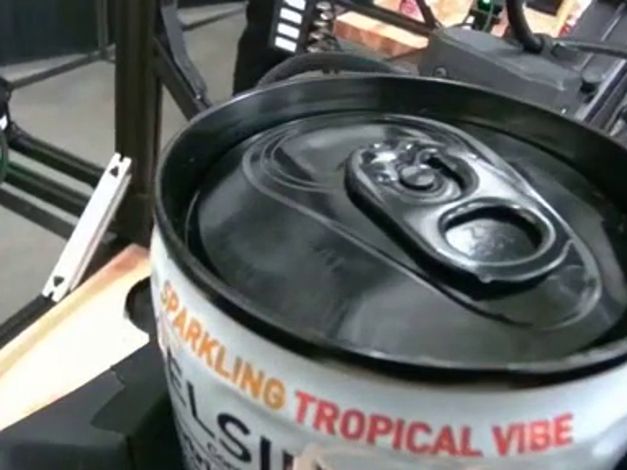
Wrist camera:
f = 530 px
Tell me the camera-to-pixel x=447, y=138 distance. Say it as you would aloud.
Three inches
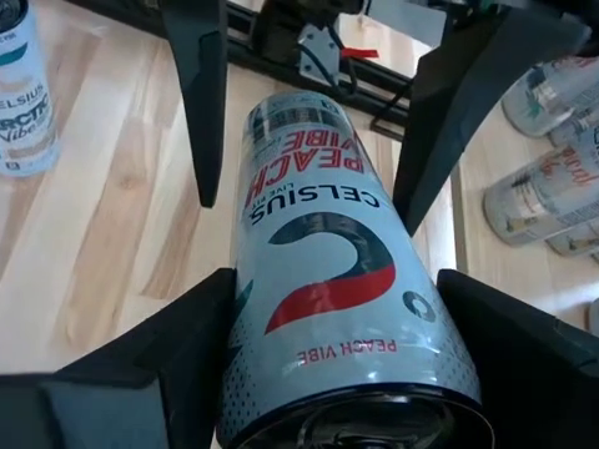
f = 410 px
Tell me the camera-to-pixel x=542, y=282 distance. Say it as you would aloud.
Thirteen inches
